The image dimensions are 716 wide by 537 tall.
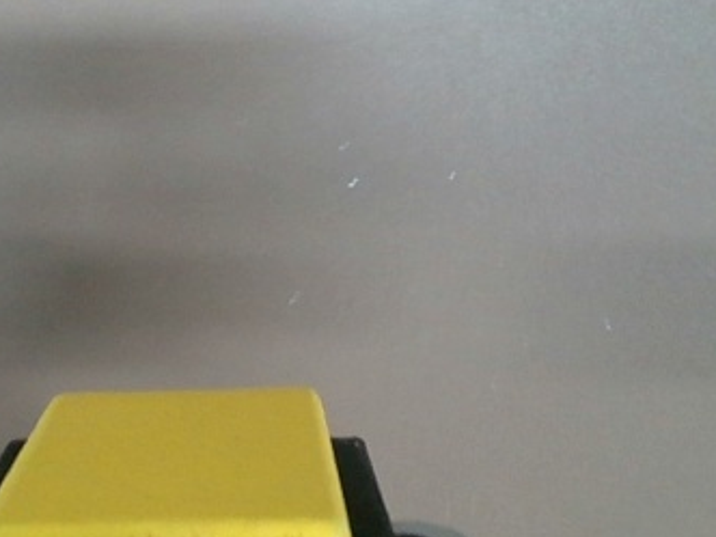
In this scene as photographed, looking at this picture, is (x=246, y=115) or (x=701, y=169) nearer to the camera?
(x=246, y=115)

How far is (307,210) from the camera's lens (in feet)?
1.02

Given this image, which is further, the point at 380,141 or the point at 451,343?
the point at 451,343

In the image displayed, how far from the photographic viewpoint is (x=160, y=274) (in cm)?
31.5

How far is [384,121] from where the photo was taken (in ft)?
1.00

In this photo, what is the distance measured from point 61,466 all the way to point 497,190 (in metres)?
0.22

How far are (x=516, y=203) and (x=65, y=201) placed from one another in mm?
168

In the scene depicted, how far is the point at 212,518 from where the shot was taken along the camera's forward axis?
11.4cm

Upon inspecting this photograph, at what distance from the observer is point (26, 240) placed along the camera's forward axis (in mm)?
306

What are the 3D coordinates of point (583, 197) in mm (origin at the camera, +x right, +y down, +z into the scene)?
(82, -27, 319)

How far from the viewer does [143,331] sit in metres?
0.32

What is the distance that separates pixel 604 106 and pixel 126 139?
17.4 cm

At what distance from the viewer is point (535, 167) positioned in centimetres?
31.4

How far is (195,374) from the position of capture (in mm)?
327

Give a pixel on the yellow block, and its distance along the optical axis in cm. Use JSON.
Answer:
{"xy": [167, 505], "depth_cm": 11.6}

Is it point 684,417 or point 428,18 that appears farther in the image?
point 684,417

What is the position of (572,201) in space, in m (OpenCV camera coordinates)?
(0.078, -0.025, 0.319)

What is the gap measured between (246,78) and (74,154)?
7.0cm
